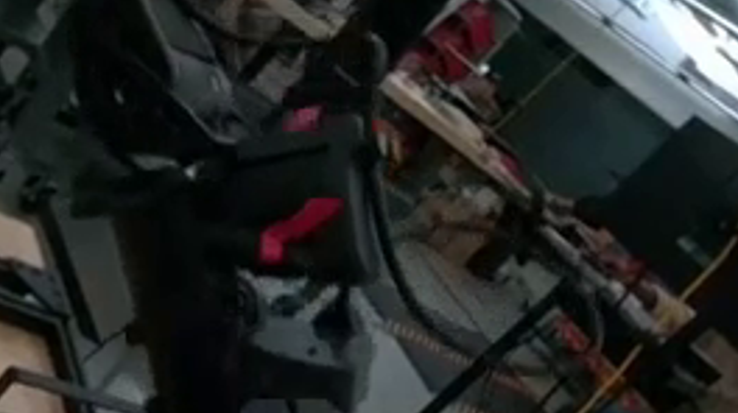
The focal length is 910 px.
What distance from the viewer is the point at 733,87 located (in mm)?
5654

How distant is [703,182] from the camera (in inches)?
107.50

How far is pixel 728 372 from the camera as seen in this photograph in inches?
102.40

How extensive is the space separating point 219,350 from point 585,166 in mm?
5040

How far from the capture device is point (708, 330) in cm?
255.4

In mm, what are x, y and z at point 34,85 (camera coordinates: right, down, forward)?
(-1039, -383, 2743)

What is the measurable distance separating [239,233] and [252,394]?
8.4 centimetres

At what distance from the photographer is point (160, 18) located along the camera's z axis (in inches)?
17.22

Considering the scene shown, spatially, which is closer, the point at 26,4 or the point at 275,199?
the point at 275,199

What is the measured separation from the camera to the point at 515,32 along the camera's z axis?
5783 millimetres

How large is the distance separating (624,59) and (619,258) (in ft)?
10.22

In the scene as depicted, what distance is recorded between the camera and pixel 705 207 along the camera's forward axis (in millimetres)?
2677

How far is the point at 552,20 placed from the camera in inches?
229.40

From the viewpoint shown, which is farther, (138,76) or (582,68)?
(582,68)

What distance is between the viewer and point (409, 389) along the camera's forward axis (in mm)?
3880

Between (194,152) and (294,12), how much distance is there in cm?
230.8

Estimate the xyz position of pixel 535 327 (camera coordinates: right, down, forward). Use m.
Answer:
(0.526, 0.403, 3.107)

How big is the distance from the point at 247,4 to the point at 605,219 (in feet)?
4.17

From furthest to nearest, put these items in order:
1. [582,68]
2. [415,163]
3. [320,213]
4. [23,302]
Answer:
[582,68]
[415,163]
[23,302]
[320,213]

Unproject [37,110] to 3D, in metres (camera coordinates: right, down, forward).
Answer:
(-1.017, -0.301, 2.707)

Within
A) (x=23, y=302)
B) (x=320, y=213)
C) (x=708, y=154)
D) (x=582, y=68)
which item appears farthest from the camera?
(x=582, y=68)

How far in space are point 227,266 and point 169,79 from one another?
9.3 cm

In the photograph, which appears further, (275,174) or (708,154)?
(708,154)
